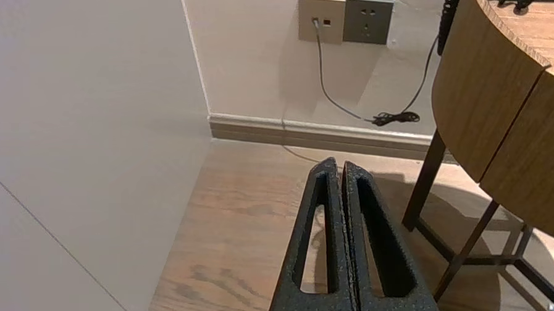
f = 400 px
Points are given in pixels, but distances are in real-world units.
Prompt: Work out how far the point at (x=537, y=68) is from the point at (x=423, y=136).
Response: Roughly 78.8 cm.

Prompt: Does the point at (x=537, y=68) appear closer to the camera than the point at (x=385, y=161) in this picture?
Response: Yes.

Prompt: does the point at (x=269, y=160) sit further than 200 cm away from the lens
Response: No.

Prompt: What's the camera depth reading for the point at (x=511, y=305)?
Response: Roughly 80.6 cm.

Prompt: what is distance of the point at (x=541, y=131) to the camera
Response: Roughly 35.3 cm.

